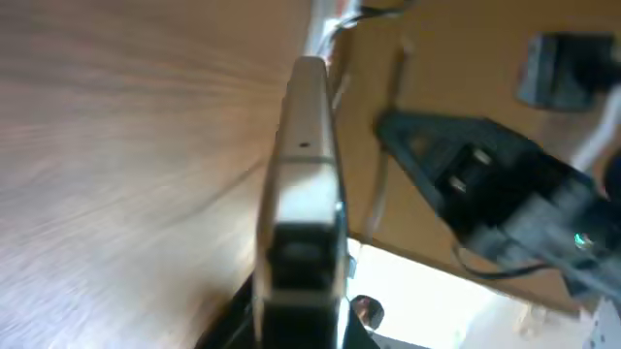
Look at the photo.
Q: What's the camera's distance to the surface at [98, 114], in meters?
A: 0.17 m
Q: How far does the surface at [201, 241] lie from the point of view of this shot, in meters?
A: 0.32 m
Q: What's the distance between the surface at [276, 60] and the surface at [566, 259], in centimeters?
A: 33 cm
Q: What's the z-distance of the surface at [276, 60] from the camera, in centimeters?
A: 38 cm
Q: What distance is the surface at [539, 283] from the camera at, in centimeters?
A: 85 cm
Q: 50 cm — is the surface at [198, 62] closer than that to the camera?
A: Yep
